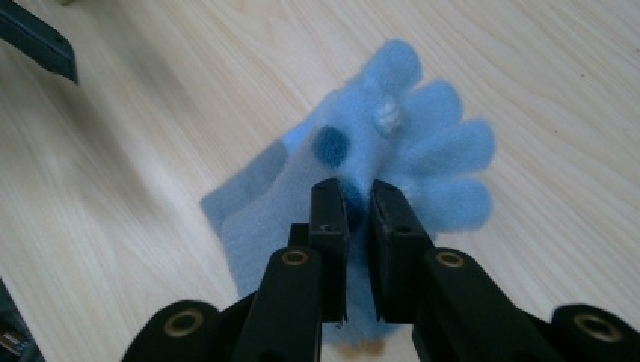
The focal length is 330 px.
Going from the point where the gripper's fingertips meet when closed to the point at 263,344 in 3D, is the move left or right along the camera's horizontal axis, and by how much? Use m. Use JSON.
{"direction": "left", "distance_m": 0.016}

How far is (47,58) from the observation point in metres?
0.169

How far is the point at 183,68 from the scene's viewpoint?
0.242 meters

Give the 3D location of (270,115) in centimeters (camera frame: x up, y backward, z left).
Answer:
(4.6, -23.2, 3.4)

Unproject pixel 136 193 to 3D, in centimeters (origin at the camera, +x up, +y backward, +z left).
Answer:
(-0.9, -22.2, 12.4)

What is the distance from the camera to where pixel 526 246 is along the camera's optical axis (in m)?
0.207

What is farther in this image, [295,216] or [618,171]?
[618,171]

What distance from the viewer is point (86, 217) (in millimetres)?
219

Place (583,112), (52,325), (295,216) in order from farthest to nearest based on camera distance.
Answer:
(583,112), (52,325), (295,216)

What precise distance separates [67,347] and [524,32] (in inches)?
14.75

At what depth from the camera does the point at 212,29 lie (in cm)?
24.9

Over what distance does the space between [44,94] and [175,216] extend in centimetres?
14.0

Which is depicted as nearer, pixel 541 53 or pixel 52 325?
pixel 52 325

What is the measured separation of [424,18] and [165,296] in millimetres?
265

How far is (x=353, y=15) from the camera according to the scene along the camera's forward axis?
24.7cm

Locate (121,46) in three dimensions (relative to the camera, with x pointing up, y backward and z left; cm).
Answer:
(10.3, -24.8, 15.1)

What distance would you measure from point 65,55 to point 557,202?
296 mm

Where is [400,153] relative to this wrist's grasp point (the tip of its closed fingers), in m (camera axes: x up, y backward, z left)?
(0.015, 0.010, -0.016)

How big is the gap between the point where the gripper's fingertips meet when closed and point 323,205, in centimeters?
3.8

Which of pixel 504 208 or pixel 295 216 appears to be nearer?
pixel 295 216

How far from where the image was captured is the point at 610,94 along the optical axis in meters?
0.226

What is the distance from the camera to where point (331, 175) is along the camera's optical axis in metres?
0.091

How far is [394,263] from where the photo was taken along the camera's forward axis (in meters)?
0.064

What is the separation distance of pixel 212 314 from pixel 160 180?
0.197 meters

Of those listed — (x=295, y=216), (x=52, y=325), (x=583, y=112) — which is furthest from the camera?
(x=583, y=112)

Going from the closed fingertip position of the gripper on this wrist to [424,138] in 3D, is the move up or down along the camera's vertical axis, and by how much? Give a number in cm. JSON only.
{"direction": "up", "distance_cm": 2.0}

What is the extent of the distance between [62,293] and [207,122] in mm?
143
